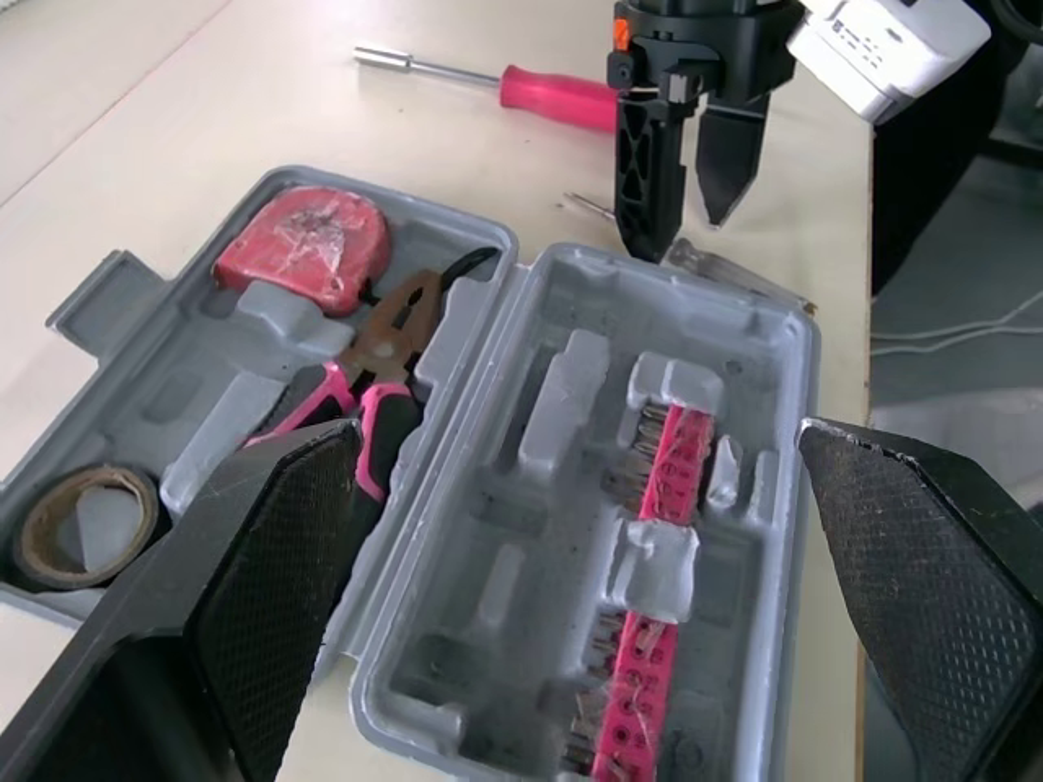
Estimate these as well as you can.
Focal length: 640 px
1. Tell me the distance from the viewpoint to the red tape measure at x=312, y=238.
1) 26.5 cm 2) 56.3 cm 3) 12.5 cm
1
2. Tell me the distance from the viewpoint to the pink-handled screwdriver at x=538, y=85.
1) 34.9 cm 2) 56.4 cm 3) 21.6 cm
1
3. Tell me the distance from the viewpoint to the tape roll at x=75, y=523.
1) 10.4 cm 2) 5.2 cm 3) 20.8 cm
3
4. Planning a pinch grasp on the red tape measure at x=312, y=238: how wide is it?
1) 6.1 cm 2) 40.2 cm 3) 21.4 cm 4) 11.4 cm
1
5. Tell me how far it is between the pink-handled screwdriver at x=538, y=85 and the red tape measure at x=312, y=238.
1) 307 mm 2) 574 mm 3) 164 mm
3
